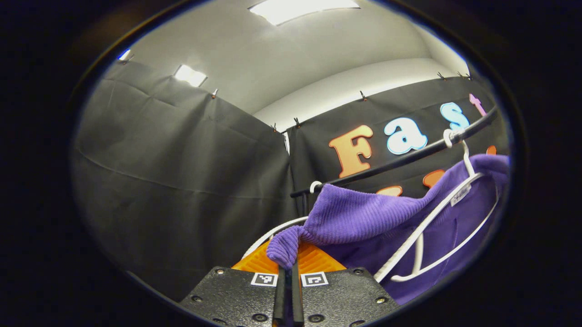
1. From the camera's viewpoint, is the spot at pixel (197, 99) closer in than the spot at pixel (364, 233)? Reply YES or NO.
NO.
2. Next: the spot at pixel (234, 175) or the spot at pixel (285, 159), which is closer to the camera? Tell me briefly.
Pretty sure it's the spot at pixel (234, 175).
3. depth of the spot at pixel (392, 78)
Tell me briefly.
Around 1041mm.
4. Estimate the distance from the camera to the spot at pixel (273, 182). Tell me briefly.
About 823mm from the camera.
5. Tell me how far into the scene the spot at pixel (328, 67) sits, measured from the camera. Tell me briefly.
Close to 1532mm.
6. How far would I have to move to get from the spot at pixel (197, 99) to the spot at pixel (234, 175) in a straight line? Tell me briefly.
Straight line: 518mm.
